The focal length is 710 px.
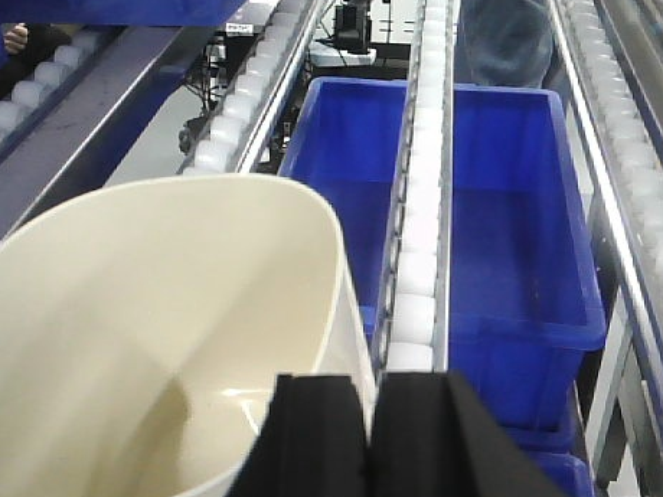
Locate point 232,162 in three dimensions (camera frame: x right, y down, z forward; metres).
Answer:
(-0.069, -0.061, 0.507)

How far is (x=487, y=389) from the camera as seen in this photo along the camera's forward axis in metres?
0.738

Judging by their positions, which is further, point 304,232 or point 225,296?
point 225,296

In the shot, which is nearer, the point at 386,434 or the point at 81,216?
the point at 386,434

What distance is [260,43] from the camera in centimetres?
66.3

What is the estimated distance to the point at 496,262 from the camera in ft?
3.223

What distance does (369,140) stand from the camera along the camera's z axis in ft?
3.550

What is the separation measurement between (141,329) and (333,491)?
0.743 ft

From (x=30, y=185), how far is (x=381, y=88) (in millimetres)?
695

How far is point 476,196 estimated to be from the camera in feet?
3.658

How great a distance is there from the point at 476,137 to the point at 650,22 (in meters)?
0.380

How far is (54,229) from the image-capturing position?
0.262m

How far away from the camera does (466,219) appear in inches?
42.05

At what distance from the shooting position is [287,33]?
0.695 meters

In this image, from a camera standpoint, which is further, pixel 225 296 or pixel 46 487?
pixel 225 296

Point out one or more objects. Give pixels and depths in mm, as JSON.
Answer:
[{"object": "white bin", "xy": [124, 356], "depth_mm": 299}, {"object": "open blue crate", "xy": [519, 239], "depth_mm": 1019}]

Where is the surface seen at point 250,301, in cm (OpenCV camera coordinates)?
(-3.4, 2.2, 30.1)

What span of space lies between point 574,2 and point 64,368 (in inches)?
25.57
